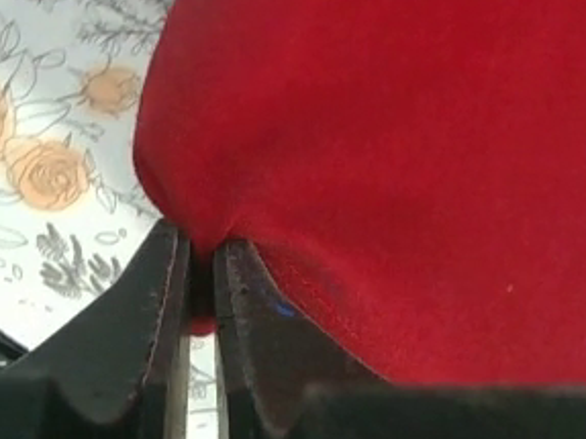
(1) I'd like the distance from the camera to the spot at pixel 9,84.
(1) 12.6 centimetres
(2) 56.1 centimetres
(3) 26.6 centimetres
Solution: (3) 26.6 centimetres
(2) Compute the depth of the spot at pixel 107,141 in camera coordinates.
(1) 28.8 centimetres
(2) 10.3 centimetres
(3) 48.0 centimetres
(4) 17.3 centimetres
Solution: (1) 28.8 centimetres
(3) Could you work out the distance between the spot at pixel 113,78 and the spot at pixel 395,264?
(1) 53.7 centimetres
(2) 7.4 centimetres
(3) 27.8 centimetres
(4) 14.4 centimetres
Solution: (4) 14.4 centimetres
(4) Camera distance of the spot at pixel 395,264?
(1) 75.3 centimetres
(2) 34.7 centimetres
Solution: (2) 34.7 centimetres
